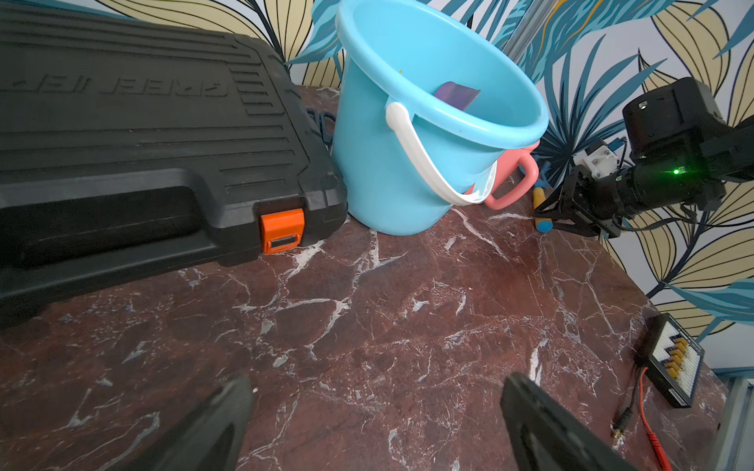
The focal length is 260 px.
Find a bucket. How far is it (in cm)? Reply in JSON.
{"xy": [376, 184], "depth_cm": 27.6}
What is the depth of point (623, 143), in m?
0.523
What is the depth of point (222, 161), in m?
0.225
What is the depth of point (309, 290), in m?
0.274
